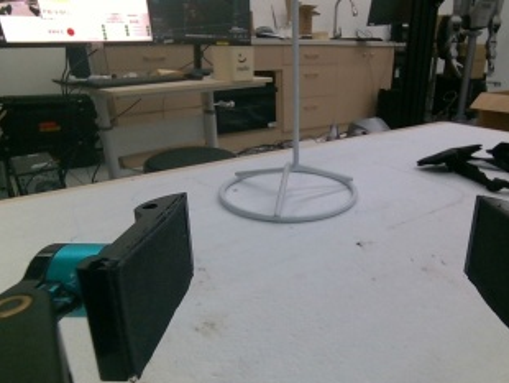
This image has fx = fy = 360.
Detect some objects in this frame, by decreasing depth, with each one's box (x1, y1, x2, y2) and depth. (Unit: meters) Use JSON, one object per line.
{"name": "white desk", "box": [87, 77, 271, 179], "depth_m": 1.669}
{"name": "small beige box", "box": [210, 46, 254, 81], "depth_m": 1.571}
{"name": "black keyboard", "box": [56, 74, 189, 89], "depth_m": 1.542}
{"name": "black stool", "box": [143, 146, 236, 173], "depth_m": 1.230}

